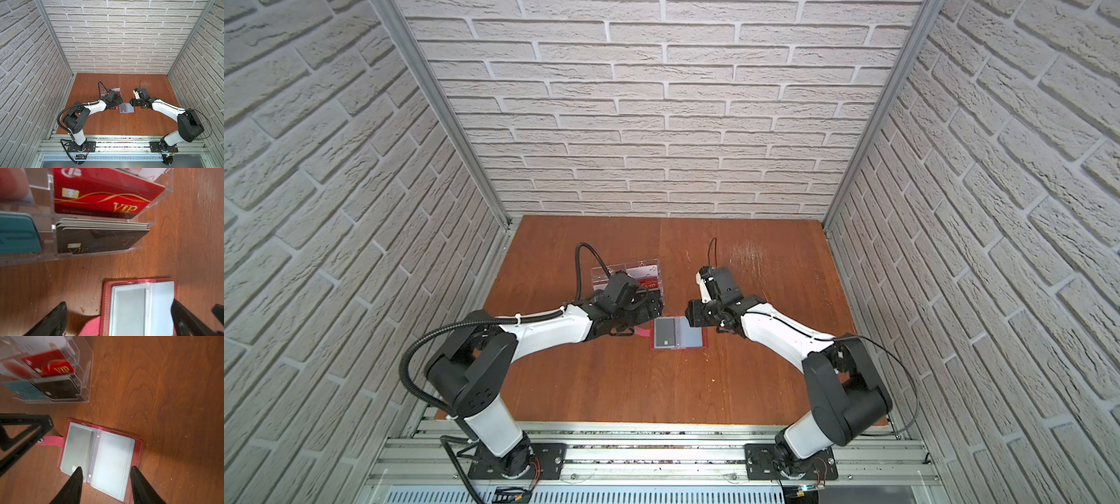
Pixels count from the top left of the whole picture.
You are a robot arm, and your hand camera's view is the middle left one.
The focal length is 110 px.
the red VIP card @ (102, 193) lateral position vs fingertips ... left: 1.2 cm
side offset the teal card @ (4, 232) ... left: 7.2 cm
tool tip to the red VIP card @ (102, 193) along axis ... 3.0 cm
